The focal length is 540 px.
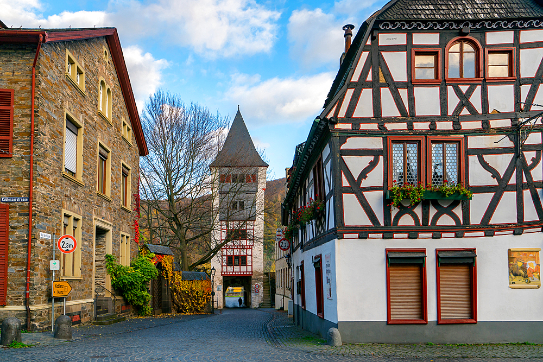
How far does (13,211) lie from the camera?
1351 cm

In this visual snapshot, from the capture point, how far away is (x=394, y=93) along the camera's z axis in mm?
12633

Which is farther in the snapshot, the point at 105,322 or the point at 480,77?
the point at 105,322

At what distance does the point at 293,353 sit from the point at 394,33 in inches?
300

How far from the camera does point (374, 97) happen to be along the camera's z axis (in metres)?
12.6

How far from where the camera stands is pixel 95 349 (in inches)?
441

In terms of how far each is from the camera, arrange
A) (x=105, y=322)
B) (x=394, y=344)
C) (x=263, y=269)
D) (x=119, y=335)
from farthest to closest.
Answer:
(x=263, y=269) → (x=105, y=322) → (x=119, y=335) → (x=394, y=344)

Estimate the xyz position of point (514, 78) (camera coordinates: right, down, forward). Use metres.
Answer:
(5.74, -2.41, 12.73)

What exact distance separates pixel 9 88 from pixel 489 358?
42.2 feet

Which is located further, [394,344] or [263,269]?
[263,269]

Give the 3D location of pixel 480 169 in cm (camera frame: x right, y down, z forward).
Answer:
(487, -28, 1252)

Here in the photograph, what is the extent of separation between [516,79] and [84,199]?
1332 centimetres

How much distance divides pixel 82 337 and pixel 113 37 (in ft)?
41.1

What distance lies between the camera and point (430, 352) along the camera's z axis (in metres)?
10.9

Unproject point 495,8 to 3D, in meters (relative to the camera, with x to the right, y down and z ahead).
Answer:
(5.38, -4.15, 12.94)

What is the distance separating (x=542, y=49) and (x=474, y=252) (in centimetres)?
511

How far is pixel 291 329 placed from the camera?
1866 centimetres

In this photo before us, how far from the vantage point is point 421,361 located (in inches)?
388

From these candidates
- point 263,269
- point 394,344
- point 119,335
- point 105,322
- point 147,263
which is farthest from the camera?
point 263,269

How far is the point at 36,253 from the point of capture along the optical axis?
13523 millimetres

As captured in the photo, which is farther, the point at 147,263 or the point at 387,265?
the point at 147,263

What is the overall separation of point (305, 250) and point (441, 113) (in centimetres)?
716

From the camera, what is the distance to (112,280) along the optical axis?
832 inches
